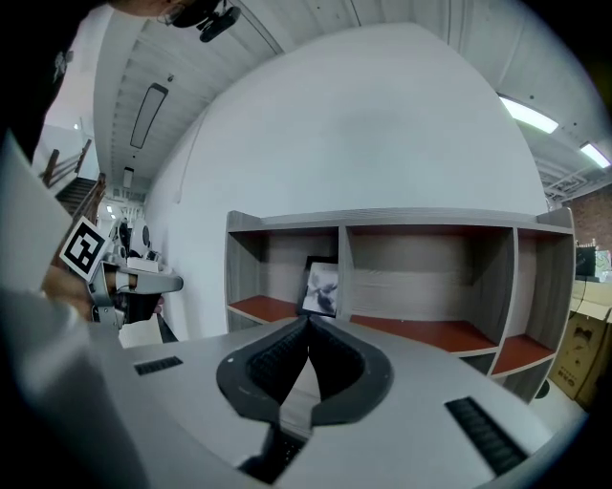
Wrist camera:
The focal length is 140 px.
(1) What is the depth value of pixel (x=249, y=148)?
Solution: About 56.9 cm
(2) Distance of pixel (x=217, y=243) relative to pixel (x=248, y=305)?
Solution: About 38.3 cm
(3) Pixel (x=222, y=212) is how far from pixel (x=249, y=148)?
Solution: About 32.2 cm
(4) Say how far pixel (x=185, y=225) is from pixel (x=282, y=152).
Solution: About 82.8 cm
(5) What's farther from the viewpoint: pixel (x=248, y=305) or pixel (x=282, y=152)?
Solution: Pixel (x=282, y=152)
(6) What's the depth of pixel (x=265, y=264) in this frame?
Solution: About 46.7 cm
